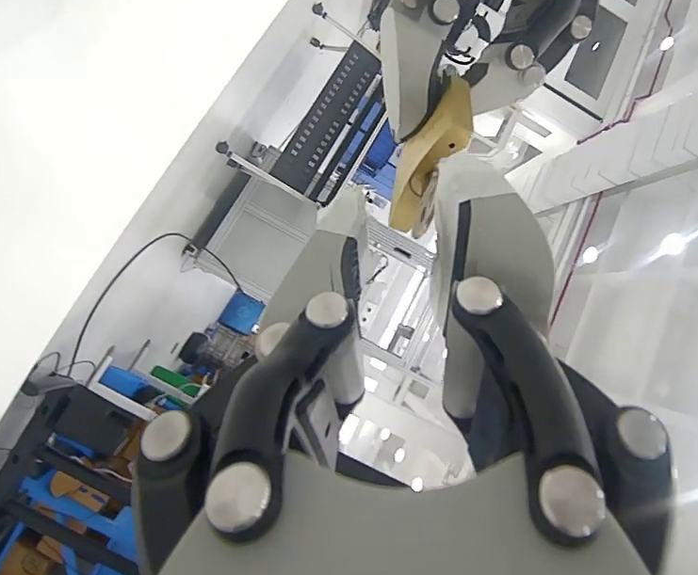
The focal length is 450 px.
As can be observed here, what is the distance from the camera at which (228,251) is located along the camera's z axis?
3.396 m

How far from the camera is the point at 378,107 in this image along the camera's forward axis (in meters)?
2.952

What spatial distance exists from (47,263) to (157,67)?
18.8 centimetres

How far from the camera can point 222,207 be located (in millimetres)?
3499

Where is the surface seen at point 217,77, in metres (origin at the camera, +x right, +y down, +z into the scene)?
(-0.141, -0.222, 0.460)

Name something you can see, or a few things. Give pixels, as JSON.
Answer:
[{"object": "lock", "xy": [429, 153]}]

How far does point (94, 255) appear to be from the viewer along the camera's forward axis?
45.9cm

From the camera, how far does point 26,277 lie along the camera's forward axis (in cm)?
37.5

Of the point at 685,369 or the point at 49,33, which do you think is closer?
the point at 49,33

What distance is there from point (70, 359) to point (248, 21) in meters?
2.627

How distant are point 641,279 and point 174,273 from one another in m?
3.806

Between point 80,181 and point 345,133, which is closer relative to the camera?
point 80,181

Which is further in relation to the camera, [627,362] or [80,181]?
[627,362]

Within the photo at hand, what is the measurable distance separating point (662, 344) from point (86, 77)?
392.5cm

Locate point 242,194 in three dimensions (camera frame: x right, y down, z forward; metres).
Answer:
(-0.781, -0.694, 3.394)

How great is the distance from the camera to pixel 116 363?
3.435 meters

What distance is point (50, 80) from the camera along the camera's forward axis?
26.3 cm

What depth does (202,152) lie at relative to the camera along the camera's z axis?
256.6 cm
